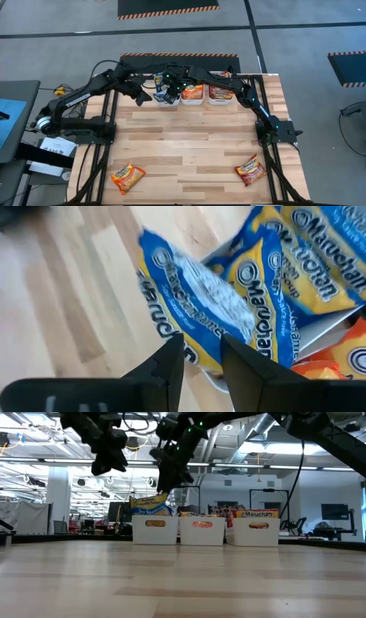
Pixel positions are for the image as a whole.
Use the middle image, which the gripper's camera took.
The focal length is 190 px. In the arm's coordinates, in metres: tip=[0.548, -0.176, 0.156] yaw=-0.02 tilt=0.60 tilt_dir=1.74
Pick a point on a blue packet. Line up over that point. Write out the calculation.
Blue packet: pixel (197, 322)
Going straight down, the gripper lands at: (204, 343)
Offset right in the picture ≈ -0.005 m
Offset up in the picture ≈ 0.015 m
Picture right, in the arm's axes = (cos(yaw), sin(yaw)) = (cos(-0.02), sin(-0.02)) = (1.000, -0.020)
Picture up, in the arm's axes = (-sin(yaw), cos(yaw)) = (0.020, 1.000)
Move = offset right · picture right + offset up · picture up = -0.005 · (1.000, -0.020) + 0.015 · (0.020, 1.000) = (-0.005, 0.015) m
Target = tip + move = (0.548, -0.176) + (-0.005, 0.015) = (0.543, -0.161) m
Distance to move = √((-0.005)² + 0.015²) = 0.016 m
Lined up before moving (within 0.02 m)? 0.016 < 0.02, so yes
